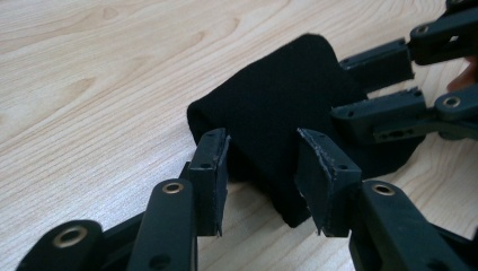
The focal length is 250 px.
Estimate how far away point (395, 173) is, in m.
0.137
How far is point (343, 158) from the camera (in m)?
0.075
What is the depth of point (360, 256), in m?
0.063
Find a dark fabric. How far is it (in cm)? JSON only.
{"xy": [280, 96], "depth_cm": 11.6}
